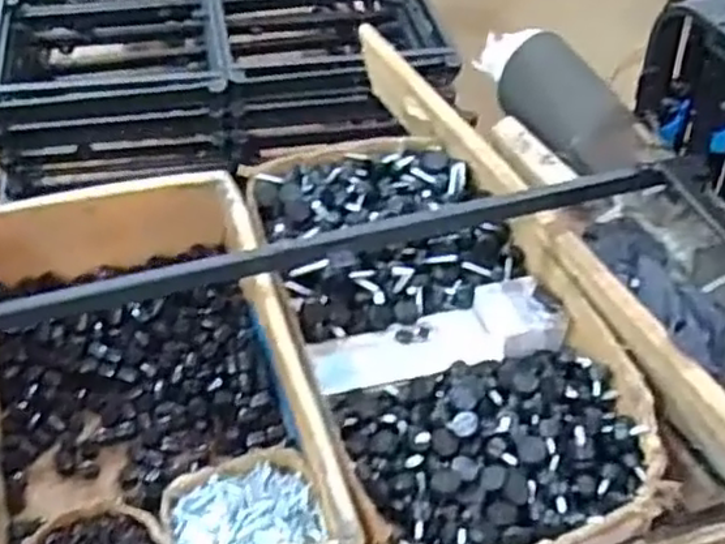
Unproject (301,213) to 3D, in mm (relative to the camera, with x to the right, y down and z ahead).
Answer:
(-78, -74, 1044)

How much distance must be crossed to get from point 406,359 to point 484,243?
20.2 centimetres

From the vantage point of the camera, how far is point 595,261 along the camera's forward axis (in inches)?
37.62

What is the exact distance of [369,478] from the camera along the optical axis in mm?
835

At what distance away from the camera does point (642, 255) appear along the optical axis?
3.228 ft

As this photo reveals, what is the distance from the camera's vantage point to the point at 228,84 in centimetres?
165.9

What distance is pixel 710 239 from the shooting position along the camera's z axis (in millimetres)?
971

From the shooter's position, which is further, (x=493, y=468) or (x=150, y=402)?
(x=150, y=402)

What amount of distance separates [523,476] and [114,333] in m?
0.506

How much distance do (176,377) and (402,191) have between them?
384mm

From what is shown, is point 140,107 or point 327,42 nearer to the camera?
point 140,107

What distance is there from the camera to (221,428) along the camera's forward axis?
3.157 ft

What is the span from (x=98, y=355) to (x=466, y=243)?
48.5 centimetres

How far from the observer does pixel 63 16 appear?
207.7 centimetres

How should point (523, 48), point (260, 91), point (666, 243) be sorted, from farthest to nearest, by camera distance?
1. point (260, 91)
2. point (523, 48)
3. point (666, 243)

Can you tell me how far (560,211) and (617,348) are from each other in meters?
0.187

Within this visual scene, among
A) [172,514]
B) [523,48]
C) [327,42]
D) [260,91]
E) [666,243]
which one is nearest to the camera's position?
[172,514]

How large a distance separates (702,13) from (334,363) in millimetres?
557

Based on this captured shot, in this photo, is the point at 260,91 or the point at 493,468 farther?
the point at 260,91

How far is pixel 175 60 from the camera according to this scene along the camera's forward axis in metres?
2.203

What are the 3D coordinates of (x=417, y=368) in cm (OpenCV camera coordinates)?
(6.1, 11.0, 94.6)

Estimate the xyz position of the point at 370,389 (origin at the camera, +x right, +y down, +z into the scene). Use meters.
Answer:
(0.008, 0.131, 0.923)

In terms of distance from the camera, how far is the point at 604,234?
39.75 inches
